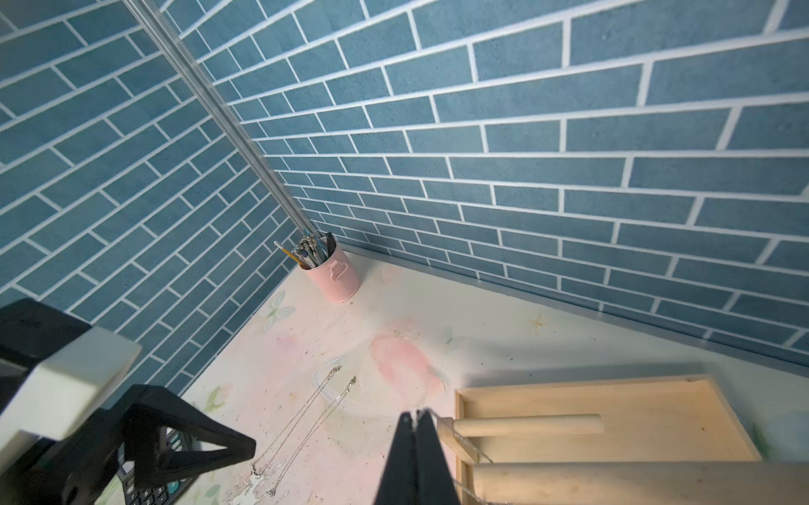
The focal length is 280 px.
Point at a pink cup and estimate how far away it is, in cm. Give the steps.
Position in the image: (335, 276)
Edge pixels: (320, 289), (351, 264)
Size in the image = sqrt((351 - 320)^2 + (289 - 264)^2) = 40 px
Physical size: about 8.4 cm
Distance from the camera = focal length * physical size / size in the image = 280 * 8.4 / 40 = 58.8 cm
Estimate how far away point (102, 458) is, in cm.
14.8
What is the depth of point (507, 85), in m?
0.304
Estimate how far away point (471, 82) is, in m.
0.323
